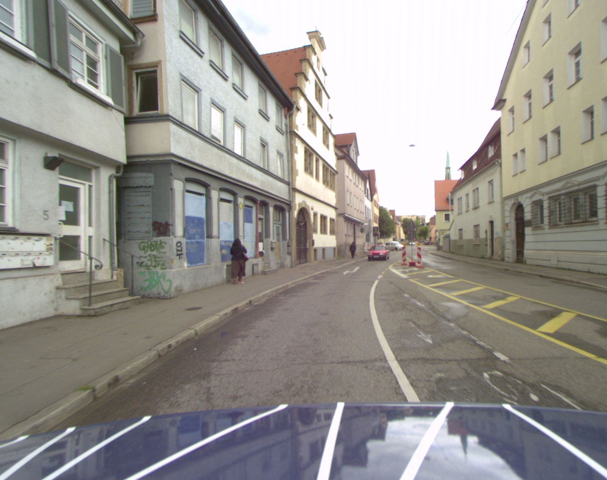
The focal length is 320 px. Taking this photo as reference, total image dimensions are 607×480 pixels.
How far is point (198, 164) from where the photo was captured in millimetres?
10596

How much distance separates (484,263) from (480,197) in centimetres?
885

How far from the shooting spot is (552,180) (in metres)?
15.0

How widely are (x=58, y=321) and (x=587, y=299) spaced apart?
42.7ft

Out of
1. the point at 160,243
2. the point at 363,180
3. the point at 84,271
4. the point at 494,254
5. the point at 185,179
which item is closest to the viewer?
the point at 84,271

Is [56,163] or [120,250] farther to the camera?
[120,250]

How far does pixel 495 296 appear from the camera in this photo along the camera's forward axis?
9109 mm

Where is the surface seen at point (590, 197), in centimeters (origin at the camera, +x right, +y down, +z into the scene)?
(1257, -188, 1267)

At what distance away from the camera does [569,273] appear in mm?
13310

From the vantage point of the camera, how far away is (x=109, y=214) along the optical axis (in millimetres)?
8703

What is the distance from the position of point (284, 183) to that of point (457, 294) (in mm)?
11272

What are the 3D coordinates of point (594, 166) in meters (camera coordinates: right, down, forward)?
(12.07, -3.05, 12.01)

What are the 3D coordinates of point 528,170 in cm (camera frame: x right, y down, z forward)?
(1362, -421, 1791)

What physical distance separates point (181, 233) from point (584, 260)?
16.0m

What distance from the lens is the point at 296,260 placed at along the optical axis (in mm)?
19402

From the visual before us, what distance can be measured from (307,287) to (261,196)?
4.87 metres

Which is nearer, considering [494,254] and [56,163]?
[56,163]

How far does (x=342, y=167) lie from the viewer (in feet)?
106

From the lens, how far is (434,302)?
850cm

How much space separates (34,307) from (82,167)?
10.6 feet

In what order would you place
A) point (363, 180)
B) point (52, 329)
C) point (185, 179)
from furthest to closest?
point (363, 180), point (185, 179), point (52, 329)

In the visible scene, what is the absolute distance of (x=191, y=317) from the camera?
7476mm

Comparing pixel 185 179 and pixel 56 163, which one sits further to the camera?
pixel 185 179
